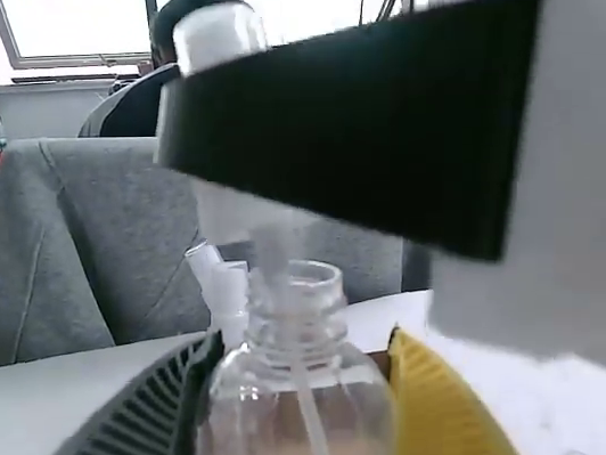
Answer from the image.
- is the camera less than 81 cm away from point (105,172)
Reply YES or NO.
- YES
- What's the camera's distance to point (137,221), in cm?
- The depth is 50.7 cm.
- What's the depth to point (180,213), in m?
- 0.511 m or so.
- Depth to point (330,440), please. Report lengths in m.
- About 0.097 m from the camera.
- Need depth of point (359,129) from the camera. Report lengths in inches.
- The camera is 2.5 in from point (359,129).
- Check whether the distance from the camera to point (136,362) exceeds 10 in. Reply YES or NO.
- YES
